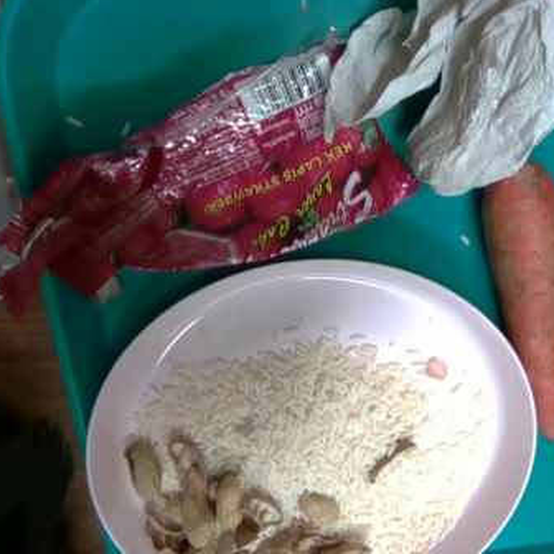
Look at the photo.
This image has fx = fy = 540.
**For the carrot to be deleted by the crop, which half of the frame should be trimmed off, right or left?**
Right.

**Packing a shelf left to right in the order shown in the photo, does the red wrapper go in before or after the white tissue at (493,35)?**
Before.

**If someone said the camera shows the white tissue on the gripper's left, would you agree or disagree?**
Disagree.

**Moving sideways at a steady speed, the carrot would exit the picture slowest by heading which way, left or right?**
Left.

**Suppose the image is mirrored top-to-bottom; is the white tissue then positioned lower in it than the red wrapper?**
Yes.

